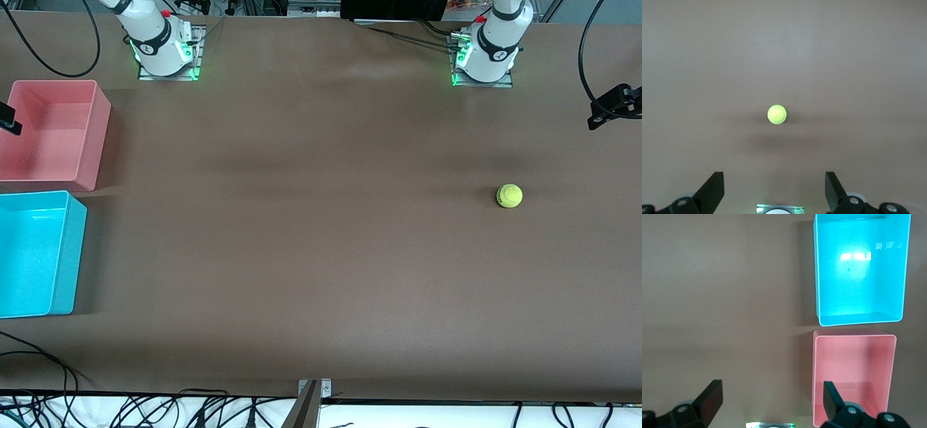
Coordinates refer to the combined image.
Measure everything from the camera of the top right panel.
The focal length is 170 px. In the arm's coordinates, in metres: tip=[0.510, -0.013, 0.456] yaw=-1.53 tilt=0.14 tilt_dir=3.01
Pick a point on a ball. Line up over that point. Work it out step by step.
Ball: at (776, 114)
Where the gripper would land: (786, 96)
Offset right in the picture ≈ -0.031 m
Offset up in the picture ≈ -0.049 m
Picture right, in the arm's axes = (cos(yaw), sin(yaw)) = (cos(-1.53), sin(-1.53)) = (0.041, -0.999)
Picture up, in the arm's axes = (-sin(yaw), cos(yaw)) = (0.999, 0.041)
Move = offset right * picture right + offset up * picture up = -0.031 * (0.041, -0.999) + (-0.049) * (0.999, 0.041) = (-0.050, 0.029) m
Goal = tip + move = (0.510, -0.013) + (-0.050, 0.029) = (0.460, 0.016) m
Distance to move = sqrt((-0.050)^2 + 0.029^2) = 0.058 m
Lined up before moving (within 0.02 m)? 0.058 >= 0.02, so no
